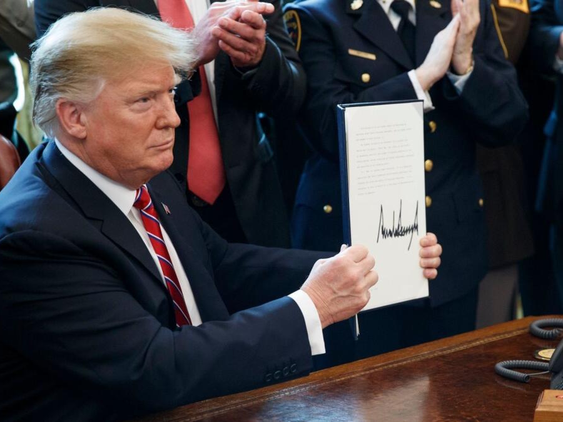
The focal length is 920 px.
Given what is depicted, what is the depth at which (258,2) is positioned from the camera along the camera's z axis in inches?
94.4

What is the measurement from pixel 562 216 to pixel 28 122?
1929 mm

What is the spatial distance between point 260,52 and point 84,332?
106cm

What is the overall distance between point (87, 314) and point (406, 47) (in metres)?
1.41

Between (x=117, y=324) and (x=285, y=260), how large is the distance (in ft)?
2.19

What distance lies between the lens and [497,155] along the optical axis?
3285 mm

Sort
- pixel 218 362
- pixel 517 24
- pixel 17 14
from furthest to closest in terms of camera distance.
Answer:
pixel 517 24 > pixel 17 14 > pixel 218 362

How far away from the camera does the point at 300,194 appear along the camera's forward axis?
278 centimetres

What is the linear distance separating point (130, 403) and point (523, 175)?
214 centimetres

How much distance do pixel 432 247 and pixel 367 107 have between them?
365 millimetres

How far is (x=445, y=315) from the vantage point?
2684 mm

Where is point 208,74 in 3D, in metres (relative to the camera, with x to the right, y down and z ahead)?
(-0.21, -0.39, 2.61)

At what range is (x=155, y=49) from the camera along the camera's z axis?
6.04 ft

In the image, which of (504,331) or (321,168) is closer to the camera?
(504,331)

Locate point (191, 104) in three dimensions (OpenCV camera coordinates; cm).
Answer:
(-25, -29, 256)

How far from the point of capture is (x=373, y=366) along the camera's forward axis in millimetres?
1970

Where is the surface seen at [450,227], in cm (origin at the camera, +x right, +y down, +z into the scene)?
(49, 5, 268)

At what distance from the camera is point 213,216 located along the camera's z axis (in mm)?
2662

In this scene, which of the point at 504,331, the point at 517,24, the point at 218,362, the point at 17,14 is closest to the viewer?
the point at 218,362

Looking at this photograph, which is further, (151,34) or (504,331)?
(504,331)

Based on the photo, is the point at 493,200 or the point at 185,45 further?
the point at 493,200

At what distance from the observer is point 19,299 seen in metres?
1.68

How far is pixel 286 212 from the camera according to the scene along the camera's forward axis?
277cm
